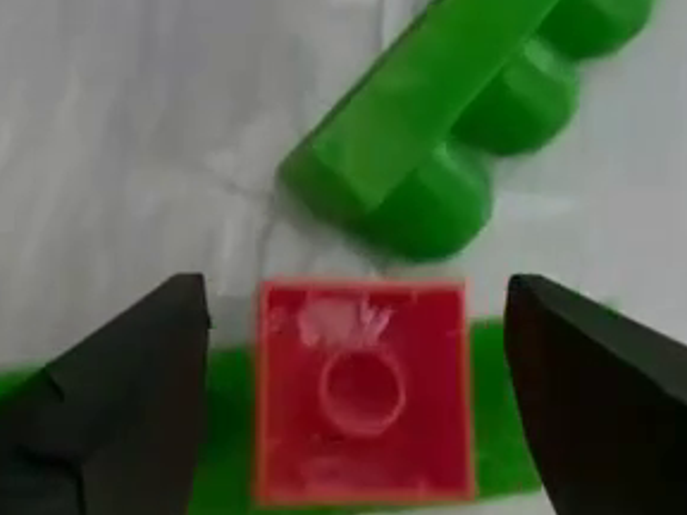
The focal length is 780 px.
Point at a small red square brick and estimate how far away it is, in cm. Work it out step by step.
Position in the image: (363, 389)
Opposite edges: (364, 282), (364, 501)
Size in the image = 501 − 282 = 219 px
Real size ≈ 3.0 cm
Depth = focal length × real size ÷ size in the image = 780 × 3.0 ÷ 219 = 10.7 cm
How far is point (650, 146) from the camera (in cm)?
19.3
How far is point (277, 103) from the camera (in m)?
0.187
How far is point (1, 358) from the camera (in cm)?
16.9
